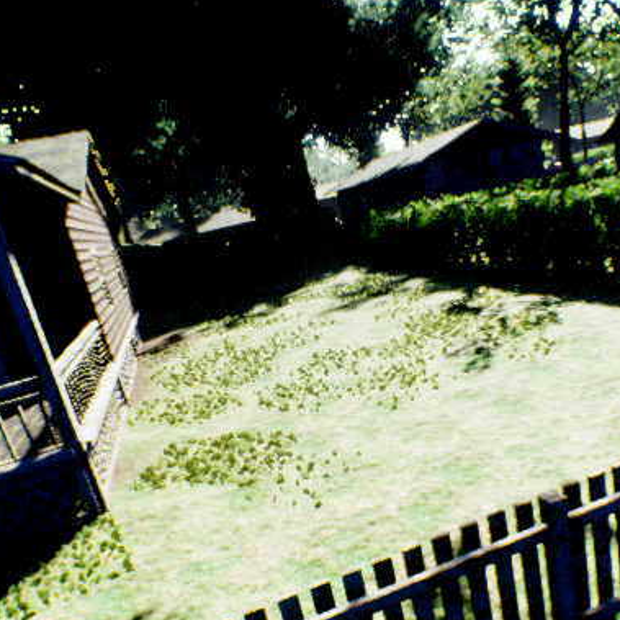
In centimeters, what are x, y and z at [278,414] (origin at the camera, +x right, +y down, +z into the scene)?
(-55, 191, 919)

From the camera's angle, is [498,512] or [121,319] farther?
[121,319]

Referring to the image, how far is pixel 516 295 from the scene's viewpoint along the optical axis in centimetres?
1383

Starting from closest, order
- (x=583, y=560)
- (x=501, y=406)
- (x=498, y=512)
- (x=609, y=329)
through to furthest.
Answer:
(x=498, y=512) < (x=583, y=560) < (x=501, y=406) < (x=609, y=329)

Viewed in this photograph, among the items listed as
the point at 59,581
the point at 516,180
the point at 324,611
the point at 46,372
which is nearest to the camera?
the point at 324,611

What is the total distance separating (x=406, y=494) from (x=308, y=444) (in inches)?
88.0

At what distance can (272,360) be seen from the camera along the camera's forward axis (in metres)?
12.9

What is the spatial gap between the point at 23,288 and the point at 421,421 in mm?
5582

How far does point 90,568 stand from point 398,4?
132ft

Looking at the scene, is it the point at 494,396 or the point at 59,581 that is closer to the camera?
the point at 59,581

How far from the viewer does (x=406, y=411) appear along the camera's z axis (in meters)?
8.09

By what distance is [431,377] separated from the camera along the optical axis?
9176mm

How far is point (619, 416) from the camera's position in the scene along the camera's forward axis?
6454mm

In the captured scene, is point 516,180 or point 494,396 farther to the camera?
point 516,180

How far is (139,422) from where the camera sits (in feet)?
34.5

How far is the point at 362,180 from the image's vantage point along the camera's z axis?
48.5 meters

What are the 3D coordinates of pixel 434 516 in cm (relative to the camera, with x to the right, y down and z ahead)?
(131, 219, 529)

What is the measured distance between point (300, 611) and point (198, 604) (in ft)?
8.04

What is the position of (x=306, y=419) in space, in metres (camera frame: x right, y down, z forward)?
(-0.05, 1.89, 8.68)

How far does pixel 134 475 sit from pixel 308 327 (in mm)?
8324

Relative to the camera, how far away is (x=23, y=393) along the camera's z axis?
11.0m

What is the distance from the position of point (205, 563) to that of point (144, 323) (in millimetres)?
20485

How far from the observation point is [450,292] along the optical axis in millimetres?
16080
